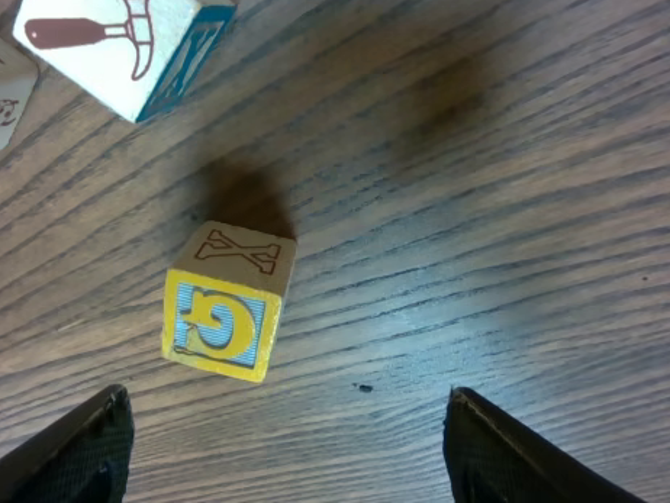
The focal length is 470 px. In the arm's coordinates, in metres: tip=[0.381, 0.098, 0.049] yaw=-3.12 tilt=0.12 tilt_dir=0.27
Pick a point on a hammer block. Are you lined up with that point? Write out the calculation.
Hammer block: pixel (123, 32)
Where the gripper would land: (307, 274)
Error right in the image ≈ -0.035 m
Error up in the image ≈ 0.070 m
Image right, in the arm's axes = (cos(yaw), sin(yaw)) = (cos(-3.12), sin(-3.12)) = (-1.000, -0.022)
Image up, in the arm's axes = (-sin(yaw), cos(yaw)) = (0.022, -1.000)
Move = error right × image right + error up × image up = -0.035 × (-1.000, -0.022) + 0.070 × (0.022, -1.000) = (0.037, -0.069) m
Goal = tip + move = (0.381, 0.098) + (0.037, -0.069) = (0.418, 0.029) m
Distance to move = √(0.037² + (-0.069)²) = 0.078 m
Lined up (within 0.02 m)? 0.078 ≥ 0.02, so no
